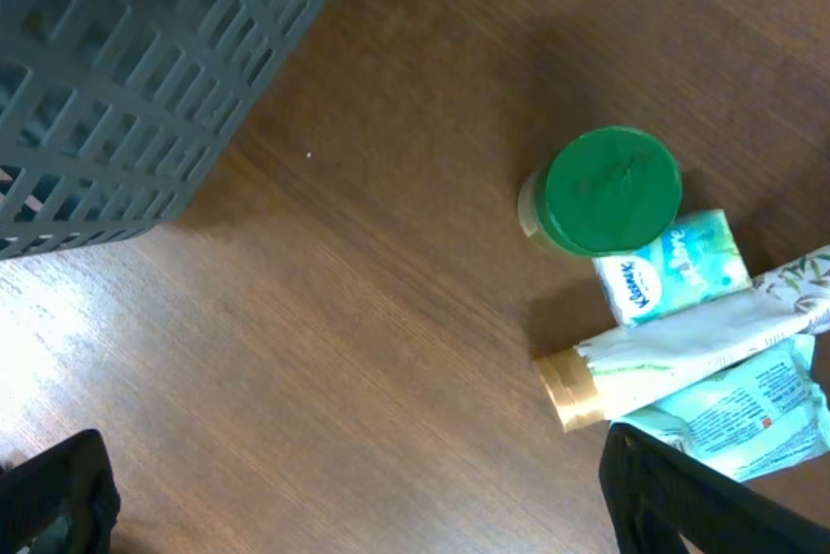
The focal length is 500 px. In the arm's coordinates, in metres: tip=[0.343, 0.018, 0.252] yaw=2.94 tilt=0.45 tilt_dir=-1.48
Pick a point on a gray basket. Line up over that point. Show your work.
Gray basket: at (59, 106)
Where the gripper would land: (409, 319)
Gap right in the image ≈ -0.122 m
Gap up in the image ≈ 0.093 m
Image right, in the arm's axes = (cos(yaw), sin(yaw)) = (cos(2.94), sin(2.94)) = (-0.980, 0.200)
Image up, in the arm's axes = (-sin(yaw), cos(yaw)) = (-0.200, -0.980)
Move = gap right · image right + gap up · image up = -0.122 · (-0.980, 0.200) + 0.093 · (-0.200, -0.980) = (0.101, -0.116) m
Target = tip + move = (0.343, 0.018) + (0.101, -0.116) = (0.444, -0.098) m
Distance to move = √(0.101² + (-0.116)²) = 0.154 m
Lined up before the move (within 0.02 m)? 0.154 ≥ 0.02, so no
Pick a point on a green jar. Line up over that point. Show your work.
Green jar: at (601, 199)
Where the gripper would land: (409, 319)
Gap right in the image ≈ 0.100 m
Gap up in the image ≈ 0.072 m
Image right, in the arm's axes = (cos(yaw), sin(yaw)) = (cos(2.94), sin(2.94)) = (-0.980, 0.200)
Image up, in the arm's axes = (-sin(yaw), cos(yaw)) = (-0.200, -0.980)
Move = gap right · image right + gap up · image up = 0.100 · (-0.980, 0.200) + 0.072 · (-0.200, -0.980) = (-0.112, -0.051) m
Target = tip + move = (0.343, 0.018) + (-0.112, -0.051) = (0.231, -0.033) m
Distance to move = √((-0.112)² + (-0.051)²) = 0.123 m
Lined up before the move (within 0.02 m)? 0.123 ≥ 0.02, so no
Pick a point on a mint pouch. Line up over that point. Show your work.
Mint pouch: at (681, 271)
Where the gripper would land: (409, 319)
Gap right in the image ≈ 0.164 m
Gap up in the image ≈ 0.037 m
Image right, in the arm's axes = (cos(yaw), sin(yaw)) = (cos(2.94), sin(2.94)) = (-0.980, 0.200)
Image up, in the arm's axes = (-sin(yaw), cos(yaw)) = (-0.200, -0.980)
Move = gap right · image right + gap up · image up = 0.164 · (-0.980, 0.200) + 0.037 · (-0.200, -0.980) = (-0.168, -0.003) m
Target = tip + move = (0.343, 0.018) + (-0.168, -0.003) = (0.175, 0.015) m
Distance to move = √((-0.168)² + (-0.003)²) = 0.168 m
Lined up before the move (within 0.02 m)? 0.168 ≥ 0.02, so no
